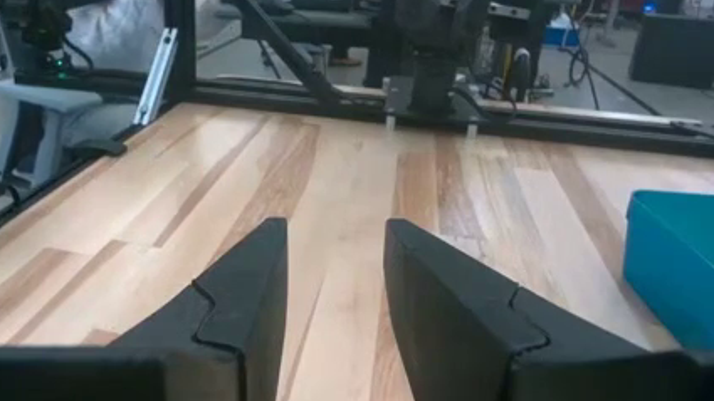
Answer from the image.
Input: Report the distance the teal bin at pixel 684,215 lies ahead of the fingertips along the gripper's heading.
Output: Around 27.8 centimeters to go.
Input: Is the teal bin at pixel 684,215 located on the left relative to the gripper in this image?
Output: no
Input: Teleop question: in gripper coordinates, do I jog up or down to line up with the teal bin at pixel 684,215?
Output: Move down.
